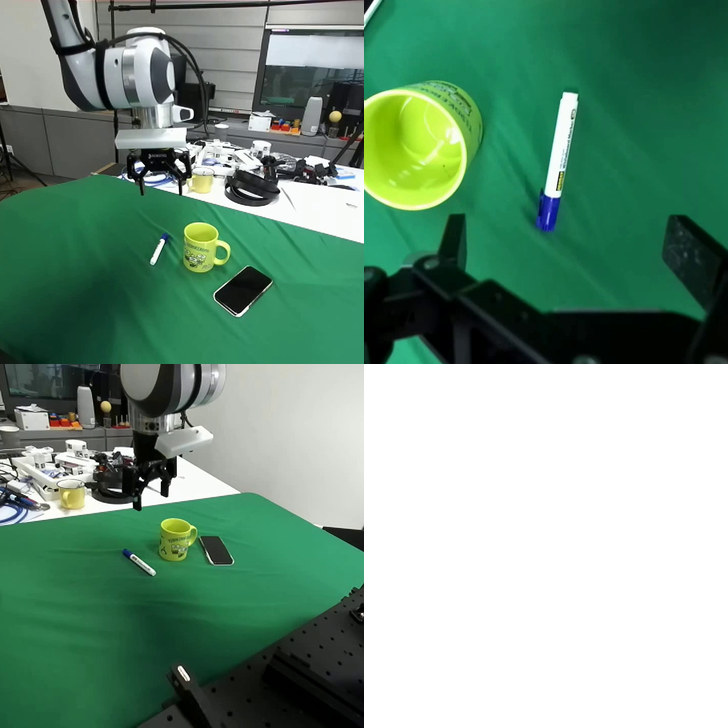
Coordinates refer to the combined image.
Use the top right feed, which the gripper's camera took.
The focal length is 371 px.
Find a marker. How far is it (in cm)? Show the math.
Position in the image: (558, 157)
Edge pixels: (543, 231), (571, 92)
Apparent size = √((571 − 543)² + (231 − 92)²) = 142 px
True size ≈ 13.3 cm
Depth = focal length × true size ÷ apparent size = 371 × 13.3 ÷ 142 = 34.7 cm
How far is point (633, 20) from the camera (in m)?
0.300
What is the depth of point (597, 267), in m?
0.380
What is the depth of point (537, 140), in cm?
34.2
